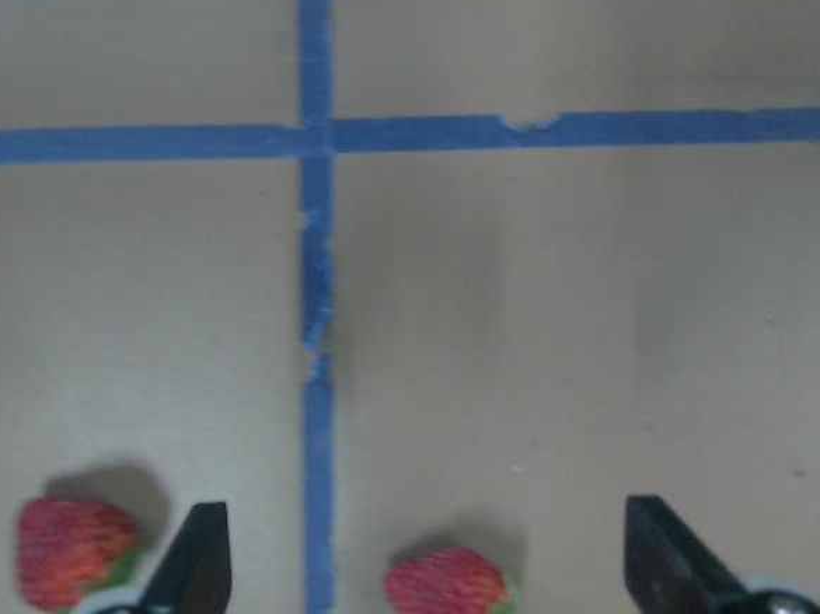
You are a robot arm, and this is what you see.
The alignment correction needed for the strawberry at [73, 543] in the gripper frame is 10 centimetres left and 2 centimetres down.
